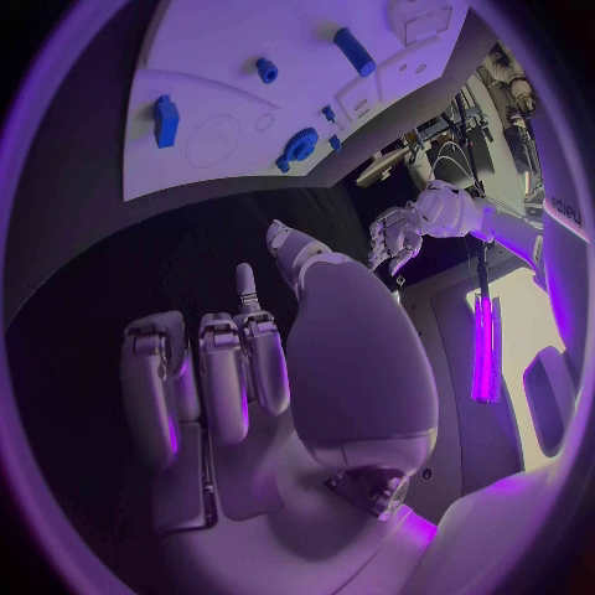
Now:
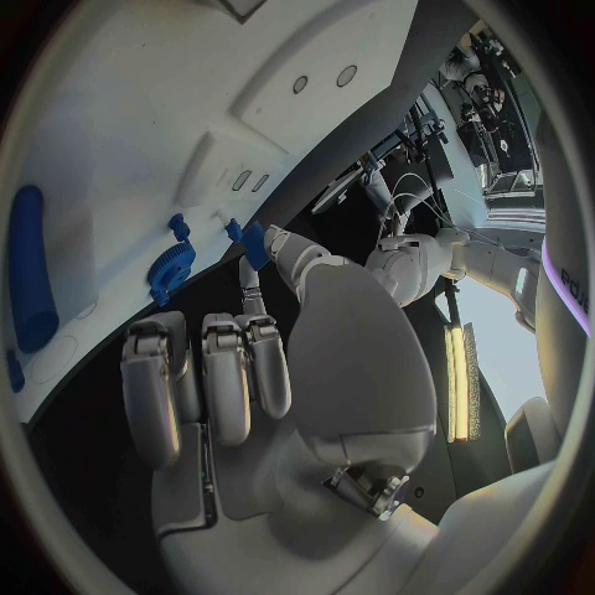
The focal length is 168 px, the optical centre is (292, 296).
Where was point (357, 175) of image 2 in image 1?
[403, 153]
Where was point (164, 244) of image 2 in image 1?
[310, 122]
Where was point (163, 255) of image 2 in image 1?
[305, 130]
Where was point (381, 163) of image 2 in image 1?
[427, 144]
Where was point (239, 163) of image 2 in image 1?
[365, 95]
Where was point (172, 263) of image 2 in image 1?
[309, 138]
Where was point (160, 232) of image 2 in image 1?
[317, 111]
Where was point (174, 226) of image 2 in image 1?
[325, 111]
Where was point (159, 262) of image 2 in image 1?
[302, 132]
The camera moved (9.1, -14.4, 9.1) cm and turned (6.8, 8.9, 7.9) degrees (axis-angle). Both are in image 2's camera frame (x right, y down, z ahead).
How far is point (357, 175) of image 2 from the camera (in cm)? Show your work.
Match in image 1: (403, 153)
Lens distortion: too large to triangulate
Depth ≈ 120.8 cm
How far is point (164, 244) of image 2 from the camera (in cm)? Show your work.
Match in image 1: (310, 122)
Lens distortion: too large to triangulate
Depth ≈ 13.1 cm
